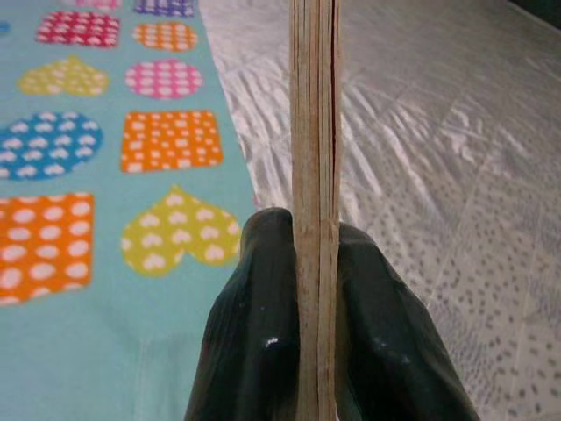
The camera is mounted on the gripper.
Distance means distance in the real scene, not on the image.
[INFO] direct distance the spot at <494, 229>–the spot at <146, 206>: 45.5 centimeters
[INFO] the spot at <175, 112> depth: 55.0 centimeters
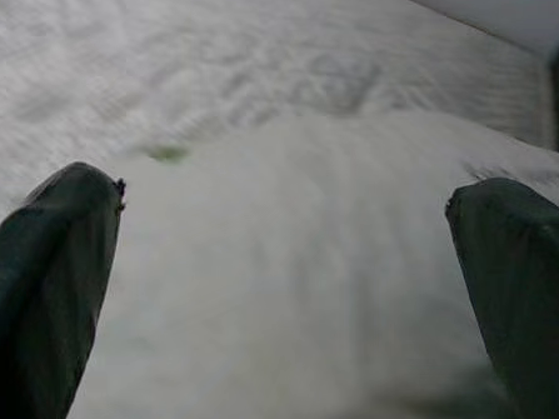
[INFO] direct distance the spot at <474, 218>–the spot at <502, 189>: 0.8 centimeters
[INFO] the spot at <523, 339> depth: 8.4 centimeters
